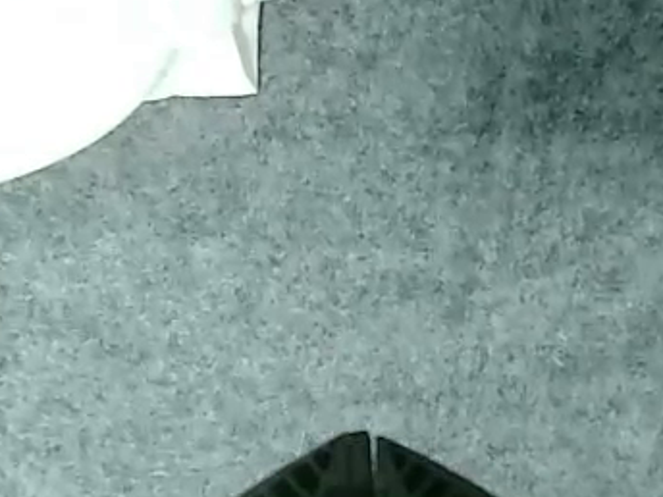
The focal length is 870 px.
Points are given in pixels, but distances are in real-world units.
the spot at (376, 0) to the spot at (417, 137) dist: 1.1 inches
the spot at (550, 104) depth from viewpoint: 7.3 inches
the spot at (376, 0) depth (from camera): 7.3 inches
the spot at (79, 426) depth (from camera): 8.7 inches
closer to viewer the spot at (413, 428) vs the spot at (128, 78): the spot at (128, 78)
